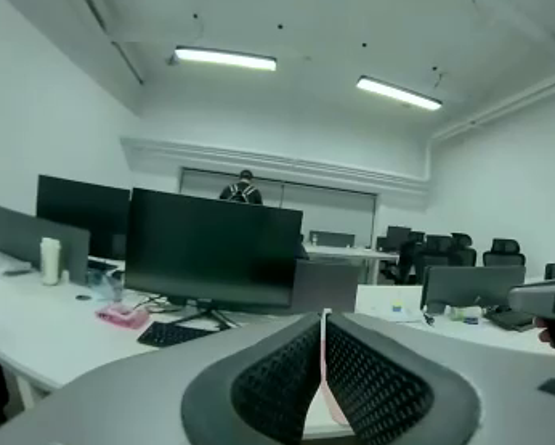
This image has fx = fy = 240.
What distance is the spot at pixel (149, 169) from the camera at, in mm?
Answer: 3844 millimeters.
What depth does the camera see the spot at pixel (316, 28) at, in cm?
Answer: I'd say 227.8 centimeters.
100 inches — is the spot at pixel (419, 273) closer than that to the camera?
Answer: Yes.
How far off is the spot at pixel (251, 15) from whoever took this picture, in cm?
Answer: Somewhere near 224.6 centimeters.
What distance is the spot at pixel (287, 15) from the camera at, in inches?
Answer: I'd estimate 85.4 inches.
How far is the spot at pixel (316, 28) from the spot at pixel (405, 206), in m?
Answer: 3.337 meters
